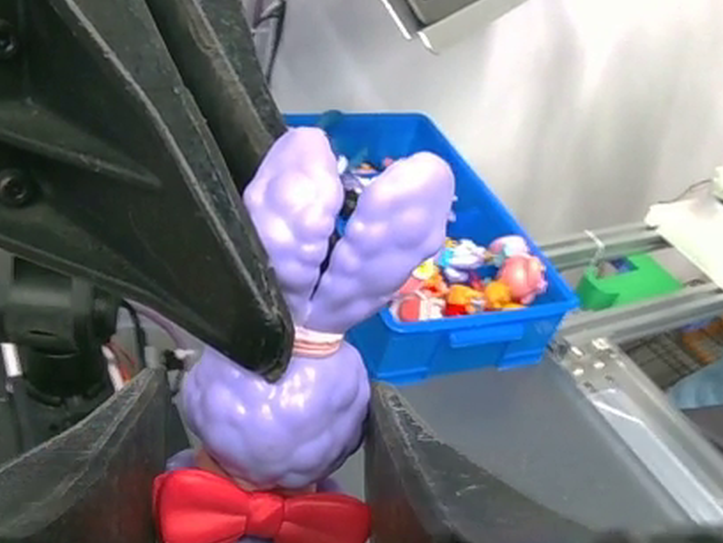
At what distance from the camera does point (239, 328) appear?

0.118 meters

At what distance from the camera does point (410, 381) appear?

0.650 meters

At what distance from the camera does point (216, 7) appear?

0.123 meters

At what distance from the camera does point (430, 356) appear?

0.633 meters

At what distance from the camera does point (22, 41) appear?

0.129 meters

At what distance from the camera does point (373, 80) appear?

0.936 meters

